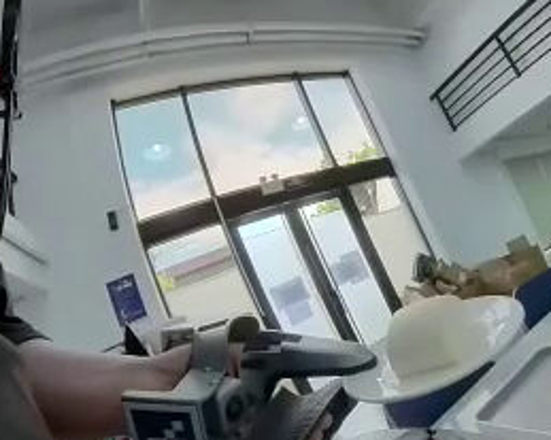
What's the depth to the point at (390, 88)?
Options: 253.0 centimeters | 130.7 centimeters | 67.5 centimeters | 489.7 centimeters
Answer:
489.7 centimeters
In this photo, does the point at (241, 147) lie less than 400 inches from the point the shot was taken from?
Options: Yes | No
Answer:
Yes
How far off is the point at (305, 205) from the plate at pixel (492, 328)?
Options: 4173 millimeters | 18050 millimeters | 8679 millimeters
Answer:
4173 millimeters
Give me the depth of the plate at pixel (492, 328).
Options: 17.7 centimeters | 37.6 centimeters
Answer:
17.7 centimeters
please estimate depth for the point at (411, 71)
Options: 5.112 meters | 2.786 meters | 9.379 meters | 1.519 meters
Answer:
5.112 meters
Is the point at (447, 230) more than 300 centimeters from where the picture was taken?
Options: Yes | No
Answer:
Yes
